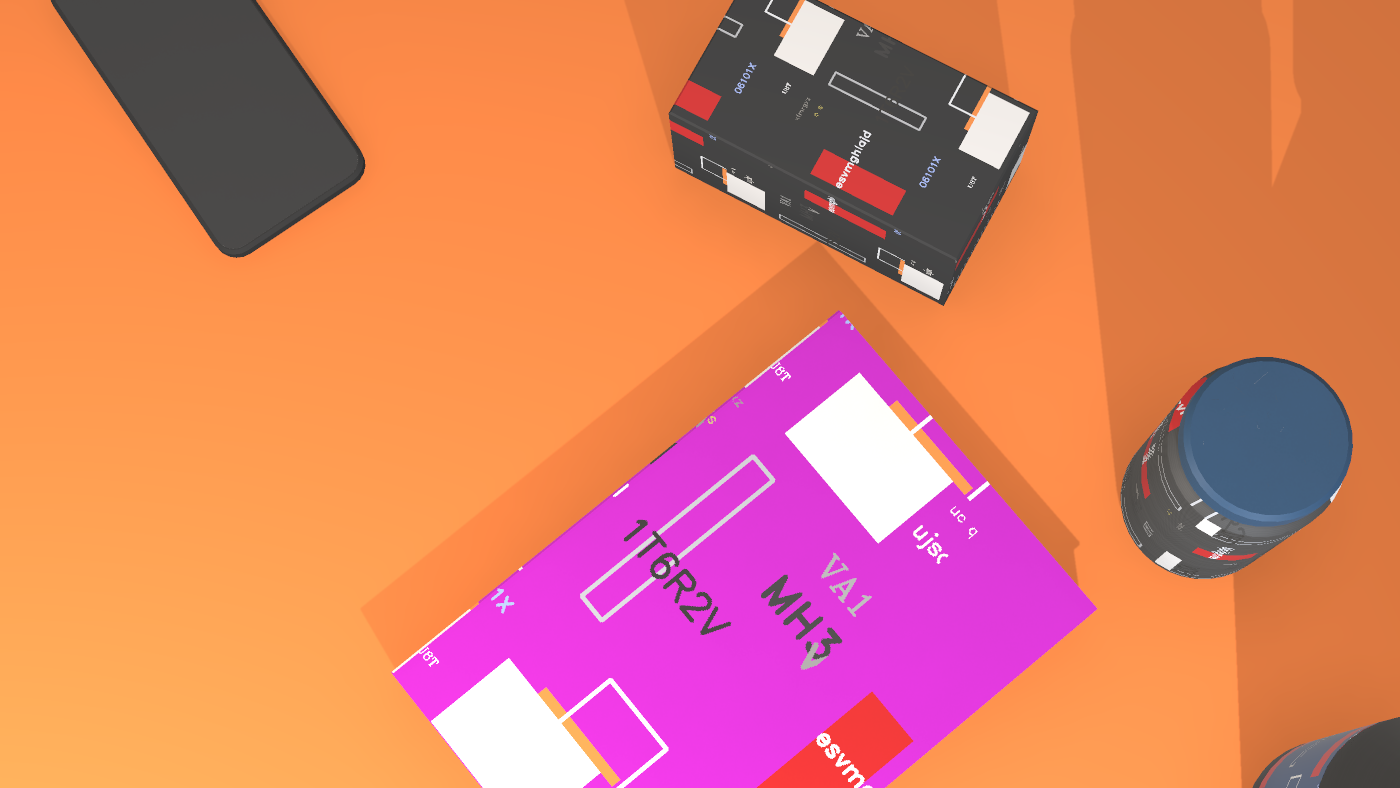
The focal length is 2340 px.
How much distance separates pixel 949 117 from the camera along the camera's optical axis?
89.9 cm

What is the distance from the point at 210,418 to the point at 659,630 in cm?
20.7

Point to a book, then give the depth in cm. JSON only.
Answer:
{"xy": [757, 603], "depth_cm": 90.8}

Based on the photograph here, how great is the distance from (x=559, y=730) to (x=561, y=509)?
3.68 inches

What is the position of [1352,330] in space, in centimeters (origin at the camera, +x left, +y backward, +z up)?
(-26.5, -94.9, 2.6)

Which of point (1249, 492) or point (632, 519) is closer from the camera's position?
point (1249, 492)

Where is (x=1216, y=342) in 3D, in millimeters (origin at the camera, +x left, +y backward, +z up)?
(-210, -949, 21)

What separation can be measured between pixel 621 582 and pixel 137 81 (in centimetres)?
29.7

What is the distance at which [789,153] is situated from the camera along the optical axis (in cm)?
89.8

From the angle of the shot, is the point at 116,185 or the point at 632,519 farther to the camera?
the point at 116,185

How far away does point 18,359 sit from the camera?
37.87 inches

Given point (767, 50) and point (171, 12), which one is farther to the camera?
point (171, 12)

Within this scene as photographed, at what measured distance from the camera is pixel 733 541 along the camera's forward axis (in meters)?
0.913

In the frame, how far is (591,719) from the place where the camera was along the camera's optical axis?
90.0cm

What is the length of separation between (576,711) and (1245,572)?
27.1cm

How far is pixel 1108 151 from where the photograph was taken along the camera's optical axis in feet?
3.175

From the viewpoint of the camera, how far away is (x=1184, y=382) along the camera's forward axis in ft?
3.105

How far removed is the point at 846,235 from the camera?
0.933 m
